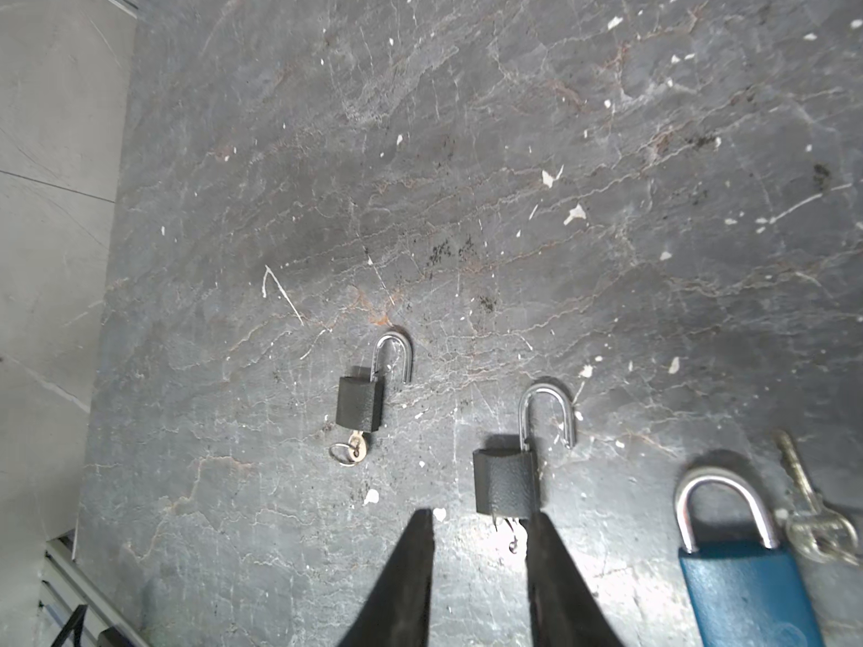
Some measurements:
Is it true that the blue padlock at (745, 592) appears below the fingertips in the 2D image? yes
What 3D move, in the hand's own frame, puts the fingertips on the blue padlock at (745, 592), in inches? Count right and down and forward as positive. [3.8, 2.1, 0.5]
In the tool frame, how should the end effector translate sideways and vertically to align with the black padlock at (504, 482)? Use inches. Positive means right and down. [0.5, 2.4]
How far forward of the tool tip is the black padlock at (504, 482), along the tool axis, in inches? 2.5
